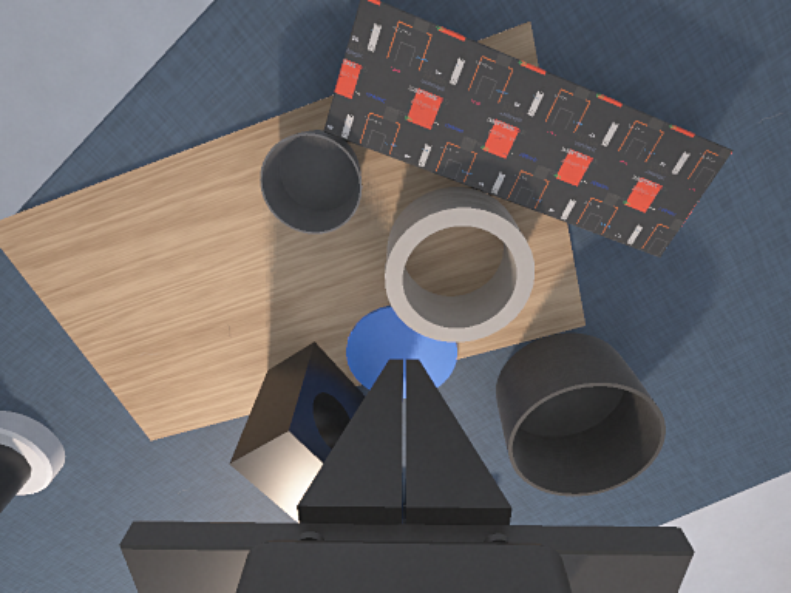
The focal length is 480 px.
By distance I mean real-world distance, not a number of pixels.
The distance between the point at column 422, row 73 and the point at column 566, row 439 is 0.339 m.
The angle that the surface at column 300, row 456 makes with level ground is 1°.
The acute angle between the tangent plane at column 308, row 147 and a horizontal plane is 0°.
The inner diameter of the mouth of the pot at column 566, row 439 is 0.111 m.
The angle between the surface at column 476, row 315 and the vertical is 1°.
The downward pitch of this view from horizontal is 62°.
